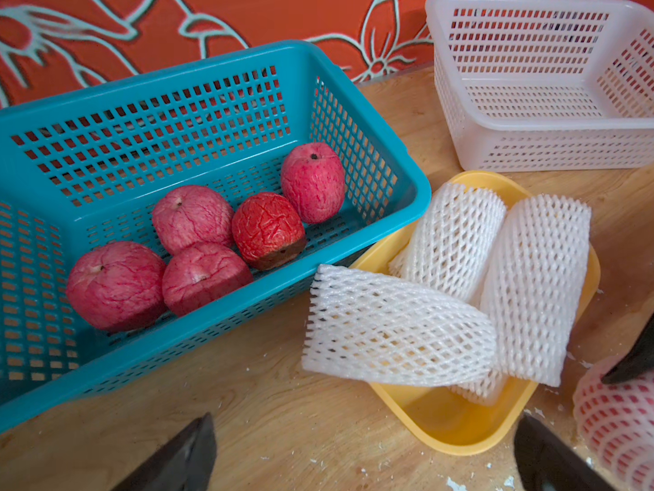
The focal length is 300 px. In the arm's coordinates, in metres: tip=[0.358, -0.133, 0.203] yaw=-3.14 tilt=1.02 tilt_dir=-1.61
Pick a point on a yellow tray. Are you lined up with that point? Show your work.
Yellow tray: pixel (442, 425)
Where the gripper would land if lowered vertically: (353, 447)
Gap right in the image ≈ 0.077 m
Gap up in the image ≈ 0.016 m
Image right, in the arm's axes = (cos(yaw), sin(yaw)) = (cos(-3.14), sin(-3.14)) = (-1.000, -0.002)
Image up, in the arm's axes = (-sin(yaw), cos(yaw)) = (0.002, -1.000)
Move = gap right × image right + gap up × image up = 0.077 × (-1.000, -0.002) + 0.016 × (0.002, -1.000) = (-0.077, -0.016) m
Goal = tip + move = (0.358, -0.133) + (-0.077, -0.016) = (0.281, -0.149) m
Distance to move = √((-0.077)² + (-0.016)²) = 0.079 m
Lined up (within 0.02 m)? 0.079 ≥ 0.02, so no
